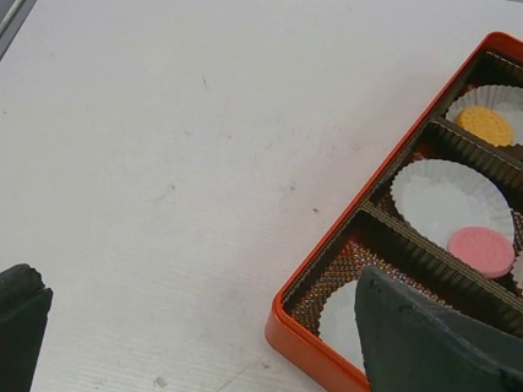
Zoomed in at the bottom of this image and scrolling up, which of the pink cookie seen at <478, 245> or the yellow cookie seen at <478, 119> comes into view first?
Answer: The pink cookie.
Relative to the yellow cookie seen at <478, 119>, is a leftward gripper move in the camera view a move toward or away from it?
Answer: Away from.
